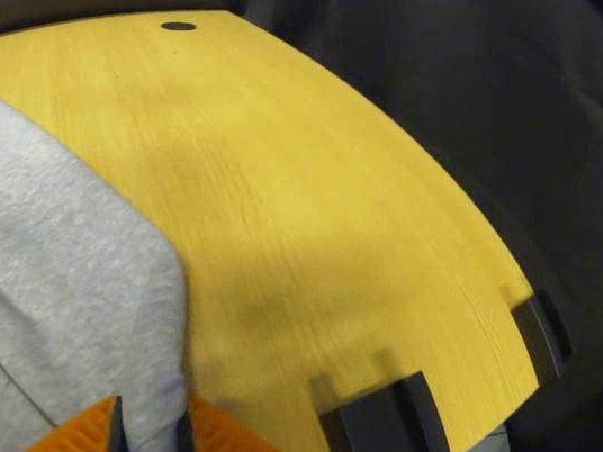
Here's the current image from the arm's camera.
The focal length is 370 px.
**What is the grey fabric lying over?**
The yellow tabletop

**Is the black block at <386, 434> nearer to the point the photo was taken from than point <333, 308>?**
yep

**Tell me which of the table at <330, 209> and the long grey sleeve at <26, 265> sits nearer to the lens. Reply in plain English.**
The closer one is the long grey sleeve.

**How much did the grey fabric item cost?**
I can't tell its price from the photo.

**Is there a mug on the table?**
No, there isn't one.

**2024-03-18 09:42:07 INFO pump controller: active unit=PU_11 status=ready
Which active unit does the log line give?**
PU_11

